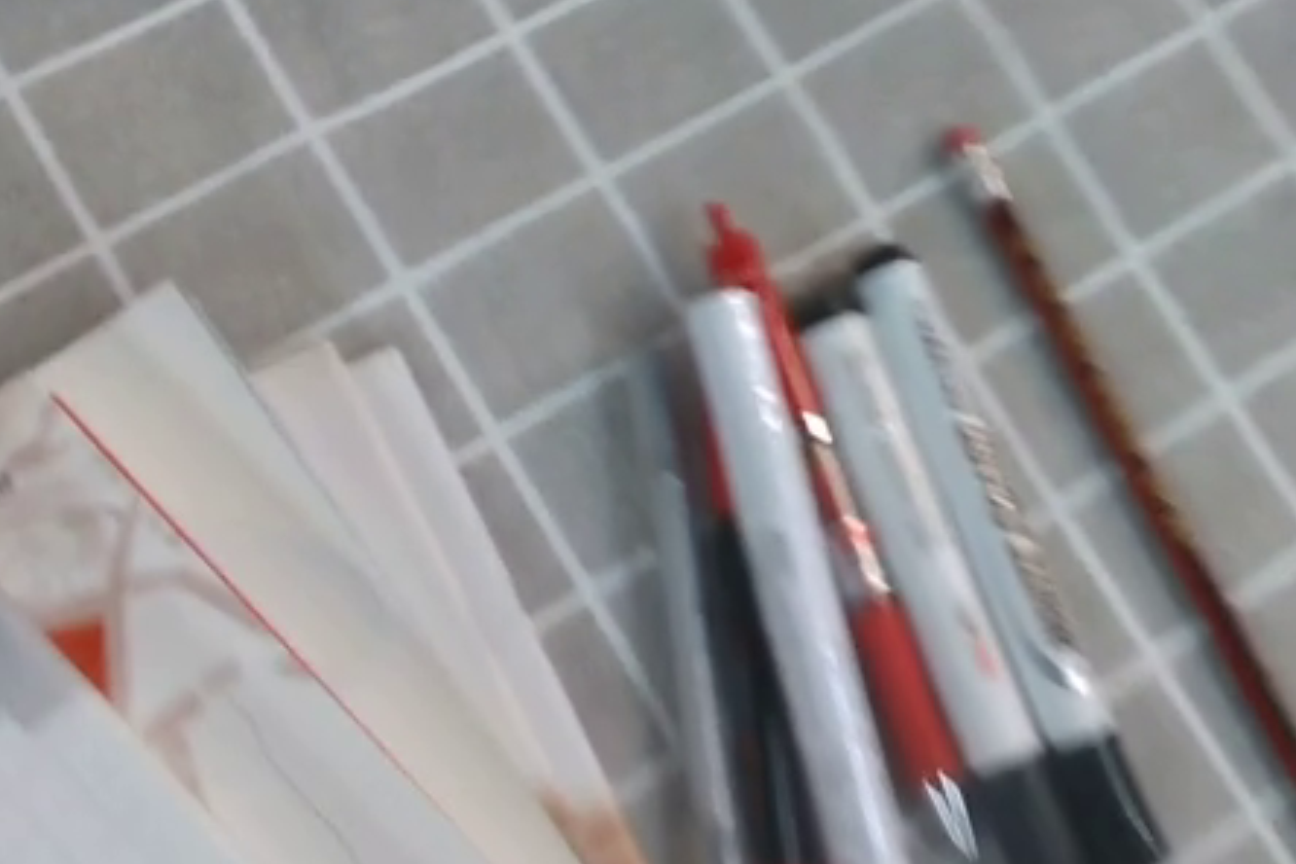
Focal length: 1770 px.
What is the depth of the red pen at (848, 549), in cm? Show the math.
True size ≈ 13.5 cm
Opposite edges: (720, 205), (960, 850)
Size in pixels = √((960 − 720)² + (850 − 205)²) = 688 px
Distance from the camera = focal length × true size / size in pixels = 1770 × 13.5 / 688 = 34.7 cm
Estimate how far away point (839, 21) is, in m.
0.380
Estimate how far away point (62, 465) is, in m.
0.330
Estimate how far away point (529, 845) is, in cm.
32.5
